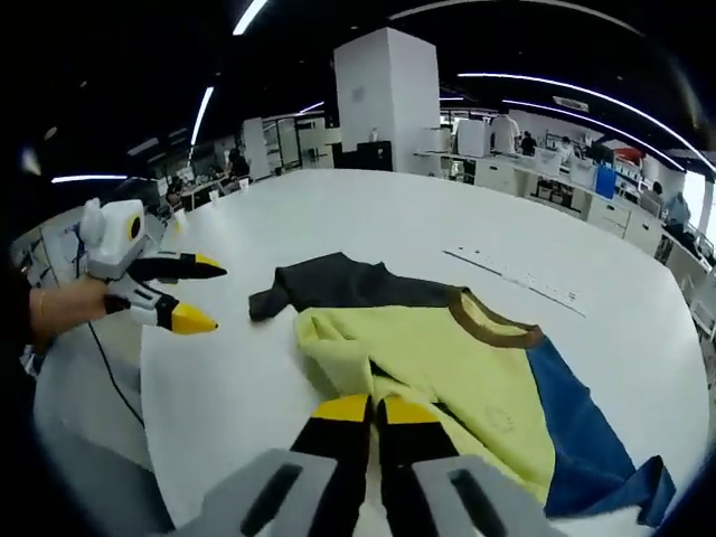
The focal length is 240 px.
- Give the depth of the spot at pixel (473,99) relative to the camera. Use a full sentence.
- The spot at pixel (473,99) appears at a camera distance of 13.4 ft.
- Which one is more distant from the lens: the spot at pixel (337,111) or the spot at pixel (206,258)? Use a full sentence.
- Between the spot at pixel (206,258) and the spot at pixel (337,111), the one that lies farther from the camera is the spot at pixel (337,111).
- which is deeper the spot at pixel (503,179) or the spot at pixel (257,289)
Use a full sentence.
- Measured from the camera, the farther of the spot at pixel (503,179) and the spot at pixel (257,289) is the spot at pixel (503,179).
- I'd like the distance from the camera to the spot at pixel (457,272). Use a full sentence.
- The z-distance from the camera to the spot at pixel (457,272) is 1.2 ft.
